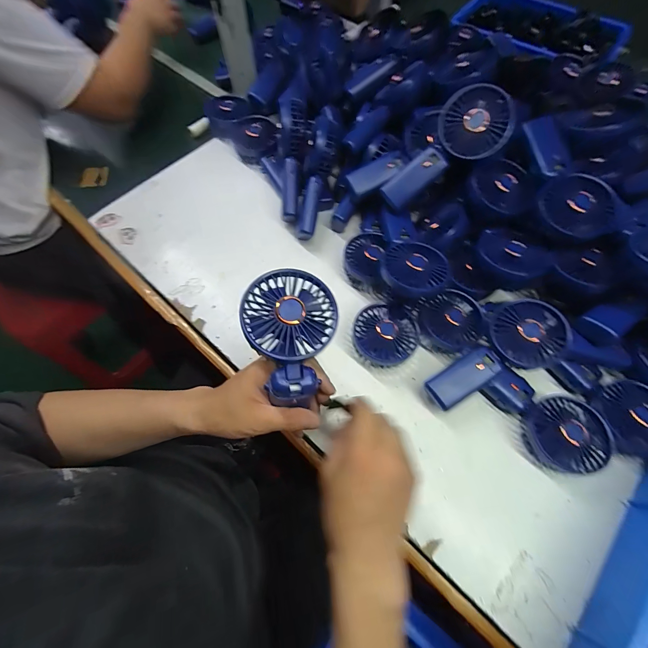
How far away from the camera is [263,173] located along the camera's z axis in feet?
1.931

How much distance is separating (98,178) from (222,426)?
61.0 centimetres

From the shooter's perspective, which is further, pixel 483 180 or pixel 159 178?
pixel 159 178

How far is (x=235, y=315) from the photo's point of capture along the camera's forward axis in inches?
18.36

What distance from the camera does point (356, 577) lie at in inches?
9.54

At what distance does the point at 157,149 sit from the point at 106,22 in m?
0.406

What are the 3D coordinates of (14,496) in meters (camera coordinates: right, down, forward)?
(-0.215, 0.120, 0.220)

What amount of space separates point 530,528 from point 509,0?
1.282m

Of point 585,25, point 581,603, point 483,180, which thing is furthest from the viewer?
point 585,25

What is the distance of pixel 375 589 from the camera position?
23.8cm

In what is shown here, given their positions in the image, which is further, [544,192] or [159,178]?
[159,178]

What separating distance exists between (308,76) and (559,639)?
831 millimetres

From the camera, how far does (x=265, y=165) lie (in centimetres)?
57.9

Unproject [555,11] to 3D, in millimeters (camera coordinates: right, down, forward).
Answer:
(623, -842, 850)

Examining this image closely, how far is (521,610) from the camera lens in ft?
1.083

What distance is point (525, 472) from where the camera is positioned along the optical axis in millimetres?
394

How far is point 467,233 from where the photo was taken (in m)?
0.460

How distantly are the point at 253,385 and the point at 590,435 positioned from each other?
1.260ft

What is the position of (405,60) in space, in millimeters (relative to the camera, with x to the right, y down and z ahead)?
(133, -430, 516)

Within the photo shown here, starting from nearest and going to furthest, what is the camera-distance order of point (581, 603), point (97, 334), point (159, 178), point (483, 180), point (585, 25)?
point (581, 603) < point (483, 180) < point (159, 178) < point (585, 25) < point (97, 334)

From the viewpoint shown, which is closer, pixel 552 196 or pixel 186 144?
pixel 552 196

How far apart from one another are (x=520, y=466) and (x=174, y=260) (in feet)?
1.883

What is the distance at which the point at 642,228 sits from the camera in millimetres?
377
